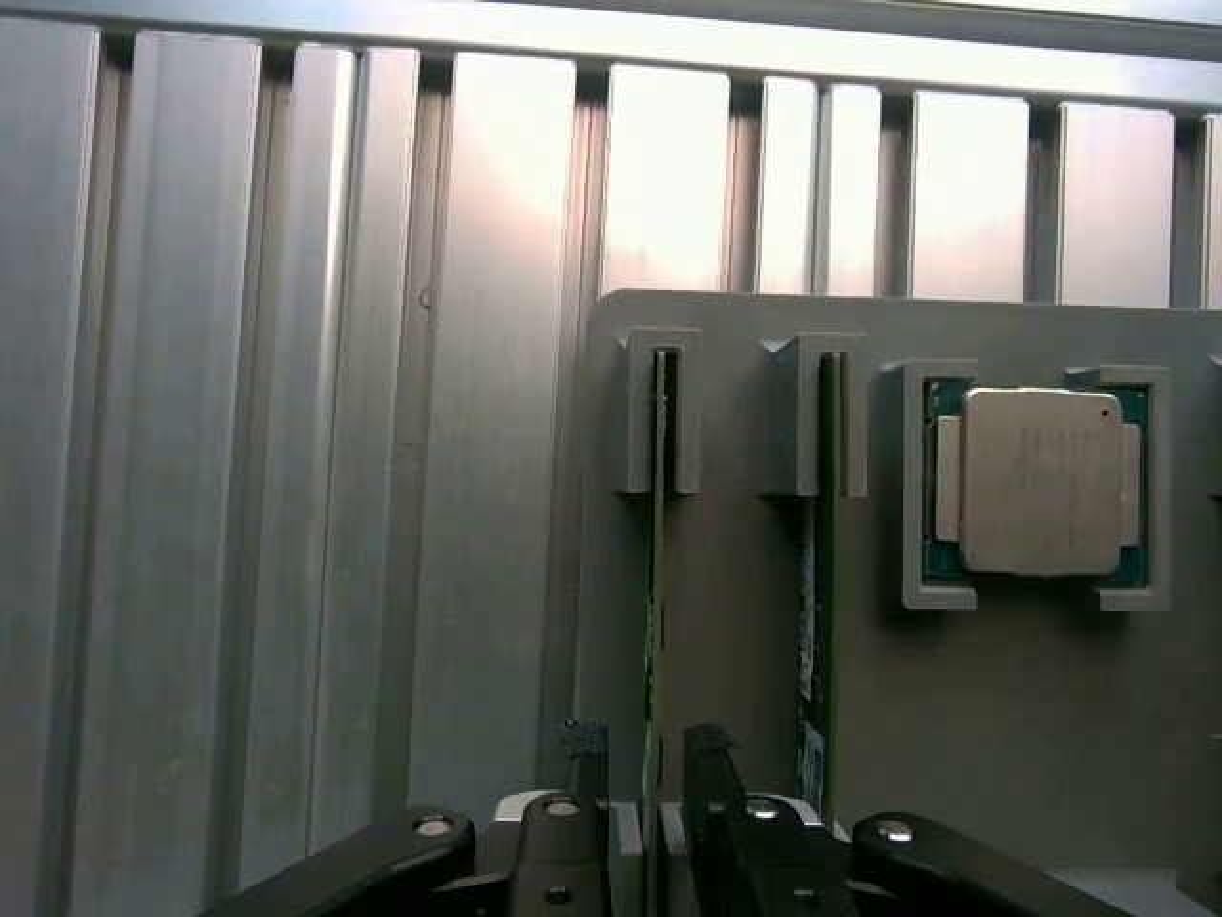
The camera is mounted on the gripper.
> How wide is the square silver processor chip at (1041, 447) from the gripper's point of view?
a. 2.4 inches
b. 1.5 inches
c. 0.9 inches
b
